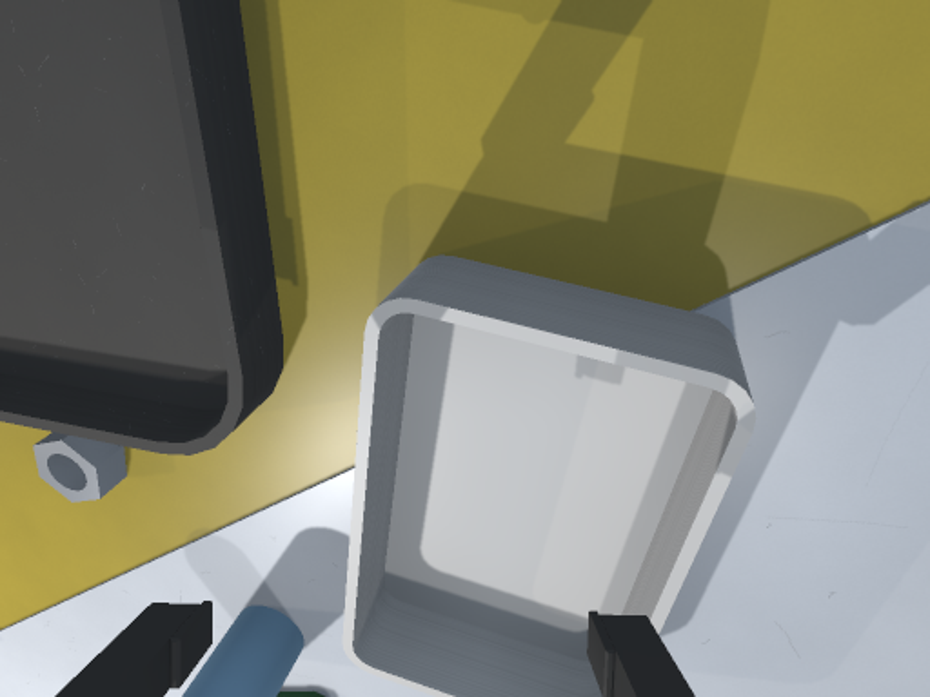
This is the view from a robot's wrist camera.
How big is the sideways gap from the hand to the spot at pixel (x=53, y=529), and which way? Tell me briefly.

Maybe 0.162 meters to the left.

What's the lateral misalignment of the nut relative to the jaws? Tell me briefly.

0.117 meters to the left, roughly.

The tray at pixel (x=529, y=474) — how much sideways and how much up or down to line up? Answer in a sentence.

Shift 0.032 meters to the right and 0.015 meters up.

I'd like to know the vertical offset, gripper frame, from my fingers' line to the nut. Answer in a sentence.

Shift 0.011 meters up to line up.

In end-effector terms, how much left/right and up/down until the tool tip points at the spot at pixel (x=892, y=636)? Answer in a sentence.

That's 0.135 meters to the right and 0.030 meters down.

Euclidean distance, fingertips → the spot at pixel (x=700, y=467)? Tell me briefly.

Estimated at 0.077 meters.

